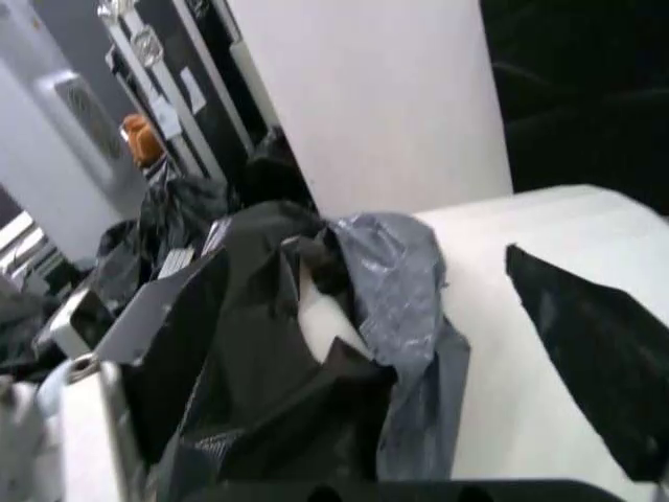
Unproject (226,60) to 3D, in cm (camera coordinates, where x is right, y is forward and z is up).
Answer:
(-39.7, 130.4, 55.5)

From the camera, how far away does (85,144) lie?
143.9cm

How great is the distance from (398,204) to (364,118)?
0.160 m

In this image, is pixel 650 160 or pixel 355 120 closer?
pixel 650 160

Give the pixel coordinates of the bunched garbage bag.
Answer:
(272,367)

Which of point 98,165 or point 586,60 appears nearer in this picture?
point 586,60

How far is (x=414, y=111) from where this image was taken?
571 millimetres

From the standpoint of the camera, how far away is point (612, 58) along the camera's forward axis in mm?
325

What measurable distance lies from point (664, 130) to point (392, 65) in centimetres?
34.8

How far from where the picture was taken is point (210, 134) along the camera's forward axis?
1.231 metres

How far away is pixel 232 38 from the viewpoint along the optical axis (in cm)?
131.1

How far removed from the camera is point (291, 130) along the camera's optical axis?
2.925ft

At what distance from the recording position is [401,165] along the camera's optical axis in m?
0.662

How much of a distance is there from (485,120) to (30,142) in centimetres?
158.3

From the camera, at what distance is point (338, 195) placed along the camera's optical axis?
2.938 ft

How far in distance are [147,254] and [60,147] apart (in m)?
0.676

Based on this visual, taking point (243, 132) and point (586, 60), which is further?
point (243, 132)

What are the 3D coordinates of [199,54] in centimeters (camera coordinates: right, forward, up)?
(-44.7, 116.0, 50.8)
